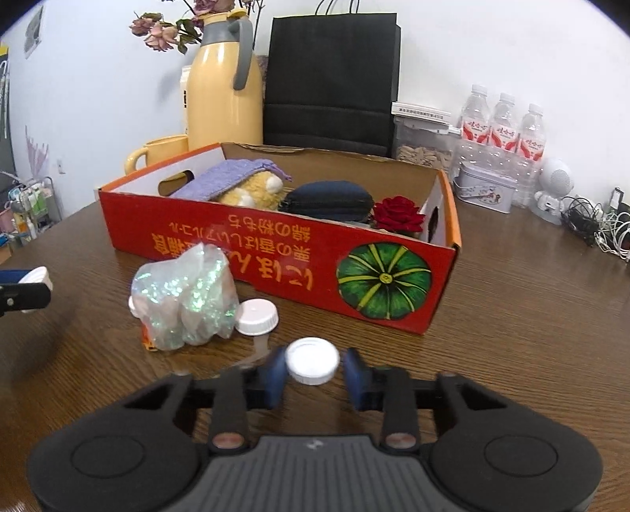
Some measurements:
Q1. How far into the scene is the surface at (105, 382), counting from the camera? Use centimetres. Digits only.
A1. 13.6

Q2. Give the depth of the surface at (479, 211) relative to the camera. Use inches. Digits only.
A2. 17.1

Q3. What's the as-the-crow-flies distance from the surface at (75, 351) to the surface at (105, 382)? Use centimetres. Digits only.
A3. 4.6

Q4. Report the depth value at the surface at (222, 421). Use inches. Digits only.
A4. 2.4

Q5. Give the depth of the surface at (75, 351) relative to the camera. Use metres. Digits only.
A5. 0.151

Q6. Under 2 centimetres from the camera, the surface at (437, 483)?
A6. no

